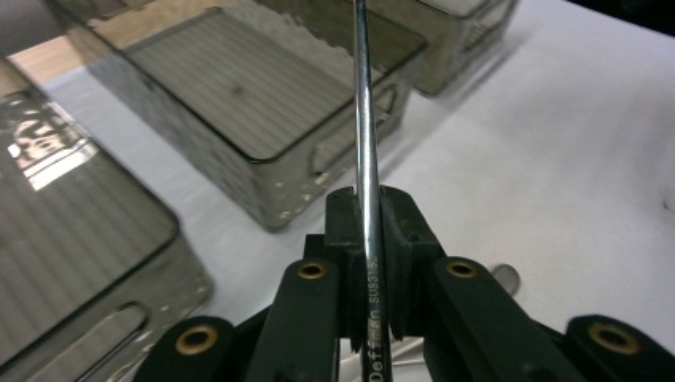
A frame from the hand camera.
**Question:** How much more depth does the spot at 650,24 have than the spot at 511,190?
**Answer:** around 160 mm

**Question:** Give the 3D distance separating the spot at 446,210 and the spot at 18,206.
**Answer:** around 291 mm

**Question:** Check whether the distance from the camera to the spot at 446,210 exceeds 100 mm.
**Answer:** yes

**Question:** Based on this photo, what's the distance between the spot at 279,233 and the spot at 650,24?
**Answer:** around 517 mm

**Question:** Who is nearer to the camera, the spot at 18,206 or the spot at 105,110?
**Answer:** the spot at 18,206

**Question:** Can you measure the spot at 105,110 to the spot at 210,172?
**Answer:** around 130 mm

